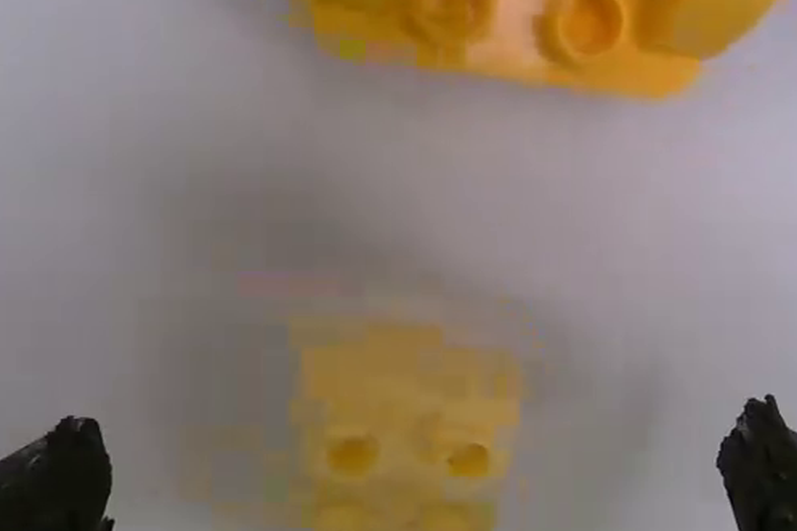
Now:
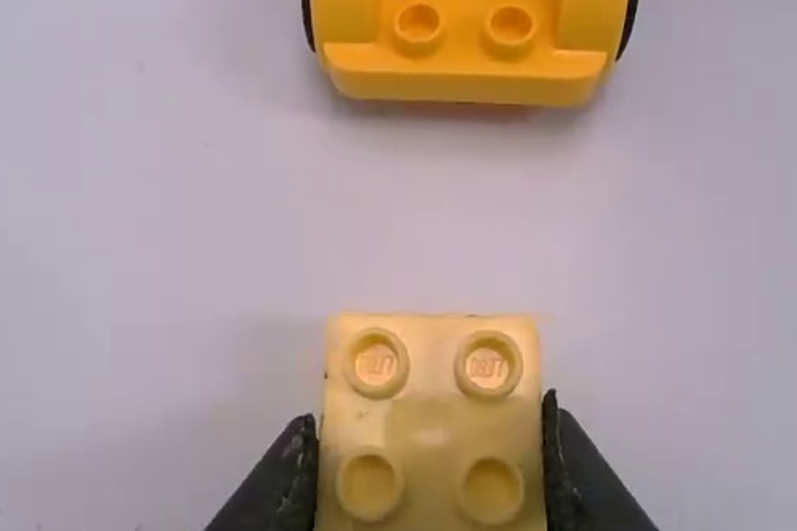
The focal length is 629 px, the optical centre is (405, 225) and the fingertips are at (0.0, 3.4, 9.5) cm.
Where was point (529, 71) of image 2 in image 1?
[595, 77]
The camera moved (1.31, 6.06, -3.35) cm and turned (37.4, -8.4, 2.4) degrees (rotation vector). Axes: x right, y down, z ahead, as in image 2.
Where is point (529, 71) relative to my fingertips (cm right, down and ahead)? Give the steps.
In image 1: (595, 77)
Lens distortion: small
Without the rotation = (595, 77) rotated by (-37.4, 8.4, -2.4) degrees = (722, 500)
Parallax in y = 500 - 71 = 429 px
Pixels from centre = 500 - 225 = 275 px
Depth = (focal length * move down - pixels from centre * move ahead) / parallax = (629 * 6.06 - 275 * (-3.35)) / 429 = (3811.74 - (-921.25)) / 429 = 4732.99 / 429 = 11.0 cm
Right of the camera = (x - centre x) * depth / focal length = (529 - 405) * 11.0 / 629 = 2.2 cm
Down from the camera = (y - centre y) * depth / focal length = (71 - 225) * 11.0 / 629 = -2.7 cm
Offset = (right, down, depth) - fingertips = (2.2, -2.7, 11.0) - (0.0, 3.4, 9.5) = (2.2, -6.1, 1.5) cm
If I closed now, would that point be between the fingertips? no
